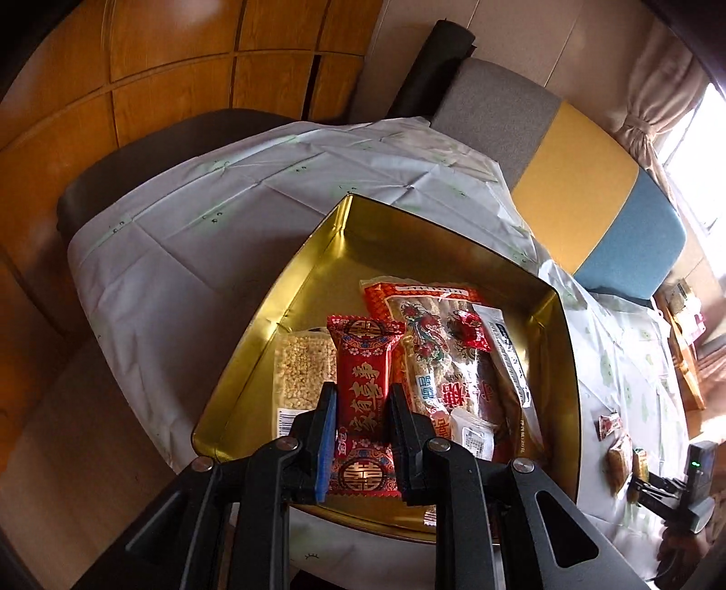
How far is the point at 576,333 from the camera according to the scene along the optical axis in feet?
1.064

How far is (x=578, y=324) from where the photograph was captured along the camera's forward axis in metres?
0.335

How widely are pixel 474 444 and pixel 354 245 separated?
0.765ft

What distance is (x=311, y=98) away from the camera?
34.00 inches

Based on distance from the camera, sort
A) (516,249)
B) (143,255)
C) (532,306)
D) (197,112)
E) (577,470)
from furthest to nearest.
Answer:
1. (197,112)
2. (516,249)
3. (532,306)
4. (143,255)
5. (577,470)

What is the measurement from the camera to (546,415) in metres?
0.224

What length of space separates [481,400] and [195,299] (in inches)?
10.50

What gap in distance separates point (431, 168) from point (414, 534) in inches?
21.40

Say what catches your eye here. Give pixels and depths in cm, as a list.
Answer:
- large red bag (436, 346): 22.5 cm
- white packet (507, 354): 23.9 cm
- open gold tin (385, 245): 31.1 cm
- red snack packet (363, 354): 10.9 cm
- puffed-rice bar (304, 366): 18.8 cm

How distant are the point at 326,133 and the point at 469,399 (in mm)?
550

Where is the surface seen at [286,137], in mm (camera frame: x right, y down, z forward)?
(-140, -336, 432)

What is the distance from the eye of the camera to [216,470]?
0.205 ft

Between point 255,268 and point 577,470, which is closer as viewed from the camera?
point 577,470

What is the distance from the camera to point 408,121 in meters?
0.717

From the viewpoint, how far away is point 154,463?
0.150 metres

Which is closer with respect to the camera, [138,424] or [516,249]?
[138,424]

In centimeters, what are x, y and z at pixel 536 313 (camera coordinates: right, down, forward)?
(22.2, -0.4, 30.2)

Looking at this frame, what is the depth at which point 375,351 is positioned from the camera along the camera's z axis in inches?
4.32
